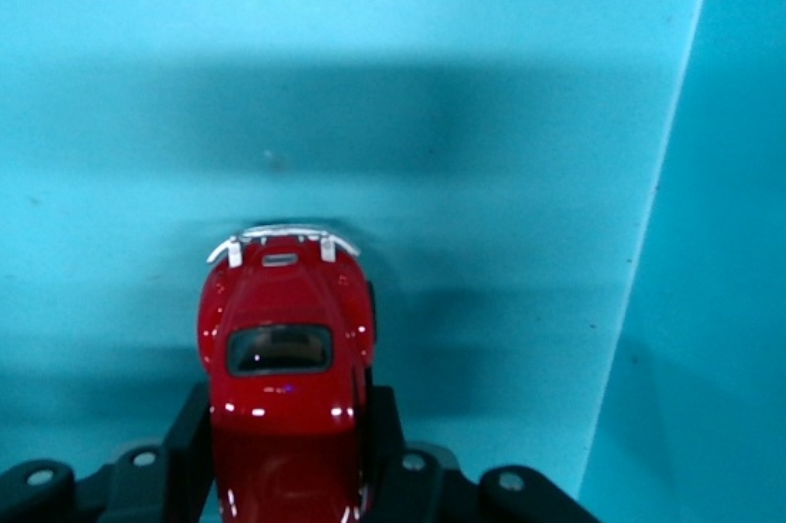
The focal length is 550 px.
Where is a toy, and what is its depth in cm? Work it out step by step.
Position in the image: (284, 344)
Edge pixels: (210, 390), (367, 390)
Size in pixels = 367 − 210 = 157 px
True size ≈ 3.8 cm
Distance from the camera = focal length × true size ÷ size in pixels = 550 × 3.8 ÷ 157 = 13.3 cm
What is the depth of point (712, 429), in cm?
13.7
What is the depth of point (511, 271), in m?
0.17
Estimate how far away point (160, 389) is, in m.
0.18
